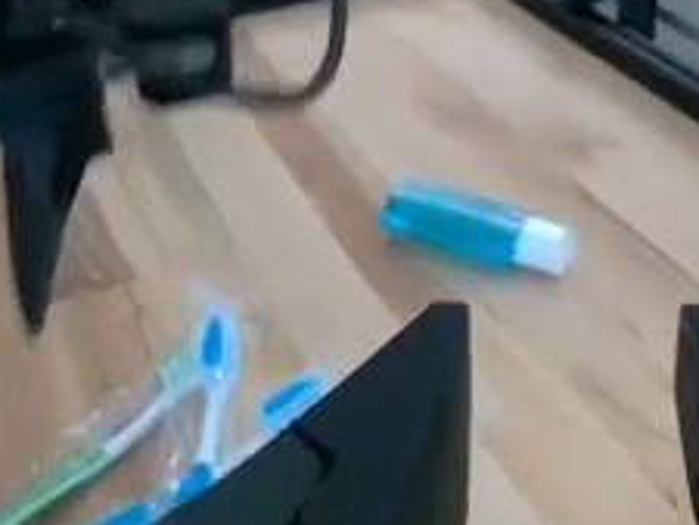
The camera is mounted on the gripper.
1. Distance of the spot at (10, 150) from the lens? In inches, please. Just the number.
12.2
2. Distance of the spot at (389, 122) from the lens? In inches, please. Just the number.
23.2
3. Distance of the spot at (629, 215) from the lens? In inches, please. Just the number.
19.4
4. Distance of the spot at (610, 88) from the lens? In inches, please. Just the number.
23.9
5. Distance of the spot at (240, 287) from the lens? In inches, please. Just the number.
18.6
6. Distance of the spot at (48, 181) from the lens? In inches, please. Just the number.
12.3
